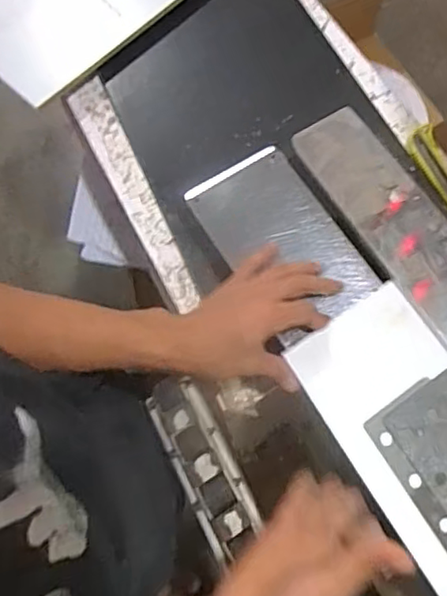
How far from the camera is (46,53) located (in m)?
0.791

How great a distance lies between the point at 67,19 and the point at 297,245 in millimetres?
481

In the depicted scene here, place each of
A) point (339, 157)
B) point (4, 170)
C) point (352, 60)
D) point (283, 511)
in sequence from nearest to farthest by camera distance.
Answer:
point (283, 511) < point (339, 157) < point (352, 60) < point (4, 170)

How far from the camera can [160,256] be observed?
0.740 metres

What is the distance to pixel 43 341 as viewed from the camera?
1.602 feet

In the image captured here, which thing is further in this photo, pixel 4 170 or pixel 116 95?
pixel 4 170

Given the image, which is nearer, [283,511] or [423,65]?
[283,511]

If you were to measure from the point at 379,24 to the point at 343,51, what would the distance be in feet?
3.896

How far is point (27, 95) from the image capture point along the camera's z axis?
0.779m

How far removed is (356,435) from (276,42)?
1.773 ft

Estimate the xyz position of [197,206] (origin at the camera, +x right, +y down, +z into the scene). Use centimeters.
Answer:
(-2.9, -10.6, 66.1)

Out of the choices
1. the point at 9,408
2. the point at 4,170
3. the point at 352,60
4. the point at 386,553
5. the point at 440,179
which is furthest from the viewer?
the point at 4,170

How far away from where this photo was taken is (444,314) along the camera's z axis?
1.945 feet

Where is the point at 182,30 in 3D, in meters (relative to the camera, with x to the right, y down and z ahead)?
(-0.061, -0.392, 0.810)

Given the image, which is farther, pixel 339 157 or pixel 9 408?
pixel 339 157

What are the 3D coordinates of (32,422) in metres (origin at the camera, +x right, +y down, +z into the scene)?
(-0.113, 0.070, 0.390)

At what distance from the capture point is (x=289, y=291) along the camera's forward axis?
577 millimetres

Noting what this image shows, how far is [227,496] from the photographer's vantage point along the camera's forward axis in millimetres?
585

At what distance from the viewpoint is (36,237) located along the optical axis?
1654 mm

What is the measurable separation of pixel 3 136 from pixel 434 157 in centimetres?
135.1

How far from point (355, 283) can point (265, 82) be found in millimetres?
332

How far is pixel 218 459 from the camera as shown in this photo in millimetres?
589

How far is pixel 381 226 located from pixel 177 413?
0.914 ft
